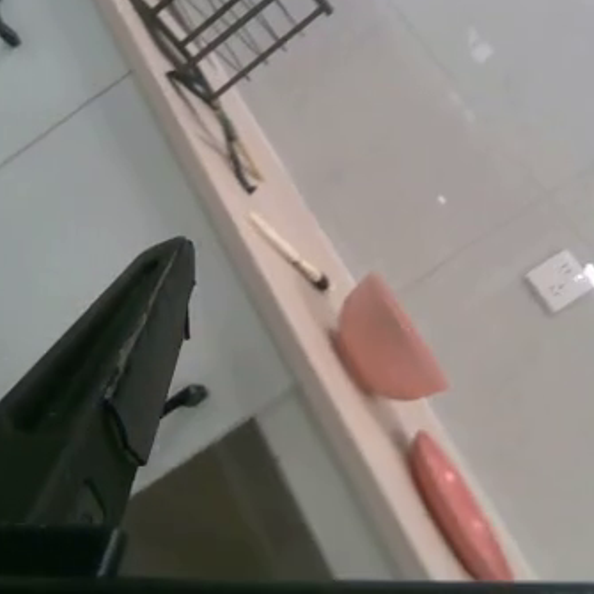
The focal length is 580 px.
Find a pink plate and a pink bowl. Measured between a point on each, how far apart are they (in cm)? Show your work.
Pink plate: pixel (453, 506), depth ≈ 52.5 cm
Pink bowl: pixel (385, 355), depth ≈ 55.9 cm
Difference across the image ≈ 14.6 cm
Depth difference = 55.9 - 52.5 = 3.4 cm
Distance = √(difference across the image² + depth difference²) = √(14.6² + 3.4²) = 15.0 cm
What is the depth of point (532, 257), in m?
1.068
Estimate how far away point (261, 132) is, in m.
1.290
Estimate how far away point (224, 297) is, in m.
0.526
